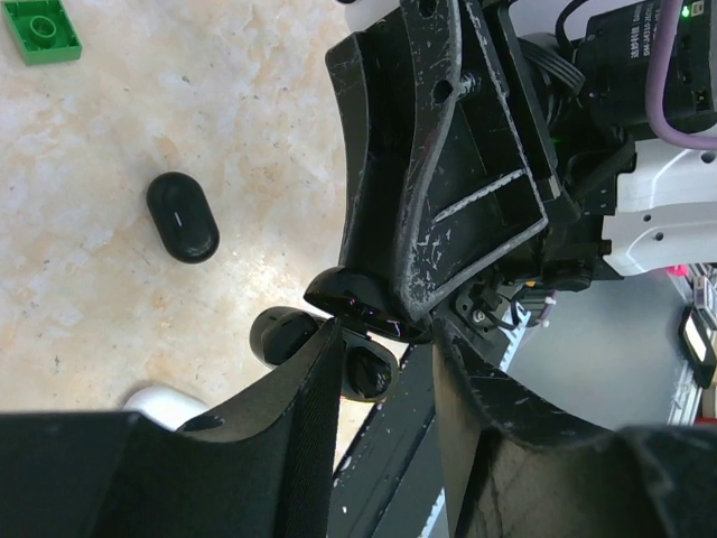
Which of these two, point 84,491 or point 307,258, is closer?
point 84,491

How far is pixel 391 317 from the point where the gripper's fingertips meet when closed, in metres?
0.006

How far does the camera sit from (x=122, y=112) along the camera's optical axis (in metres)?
0.353

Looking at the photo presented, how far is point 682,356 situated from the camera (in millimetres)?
796

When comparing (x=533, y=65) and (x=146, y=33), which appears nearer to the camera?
(x=533, y=65)

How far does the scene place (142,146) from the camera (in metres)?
0.359

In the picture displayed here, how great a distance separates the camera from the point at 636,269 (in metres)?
0.413

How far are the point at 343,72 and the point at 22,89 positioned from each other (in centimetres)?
24.1

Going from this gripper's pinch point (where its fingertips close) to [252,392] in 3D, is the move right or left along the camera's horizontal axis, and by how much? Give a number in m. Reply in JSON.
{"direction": "left", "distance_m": 0.029}

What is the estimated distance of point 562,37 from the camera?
0.245 meters

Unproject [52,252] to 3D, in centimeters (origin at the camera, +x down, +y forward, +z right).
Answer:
(-1.1, 32.5, -19.9)

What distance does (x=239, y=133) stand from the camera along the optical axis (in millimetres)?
399

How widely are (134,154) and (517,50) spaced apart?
0.279 meters

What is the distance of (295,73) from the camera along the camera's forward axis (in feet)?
1.412

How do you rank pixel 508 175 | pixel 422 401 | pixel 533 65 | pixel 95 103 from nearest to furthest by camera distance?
1. pixel 508 175
2. pixel 533 65
3. pixel 95 103
4. pixel 422 401

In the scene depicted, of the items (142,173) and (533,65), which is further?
(142,173)

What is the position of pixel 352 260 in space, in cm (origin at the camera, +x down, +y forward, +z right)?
(-0.3, 17.2, -0.2)

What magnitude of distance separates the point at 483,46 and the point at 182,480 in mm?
177

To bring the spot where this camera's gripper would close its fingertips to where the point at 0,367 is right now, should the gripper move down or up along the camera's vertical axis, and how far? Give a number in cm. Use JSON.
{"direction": "down", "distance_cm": 4.1}

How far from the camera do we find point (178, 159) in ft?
1.221

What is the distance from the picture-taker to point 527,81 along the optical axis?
0.189 metres

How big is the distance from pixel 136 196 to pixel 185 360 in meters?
0.124

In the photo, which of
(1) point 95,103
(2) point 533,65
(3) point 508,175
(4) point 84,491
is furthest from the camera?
(1) point 95,103

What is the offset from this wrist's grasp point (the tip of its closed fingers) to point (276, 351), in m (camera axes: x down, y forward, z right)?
(0.006, 0.003, -0.034)

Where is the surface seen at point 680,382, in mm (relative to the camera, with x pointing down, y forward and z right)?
(194, 787, 550)

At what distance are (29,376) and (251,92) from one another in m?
0.261

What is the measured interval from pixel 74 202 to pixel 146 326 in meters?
0.096
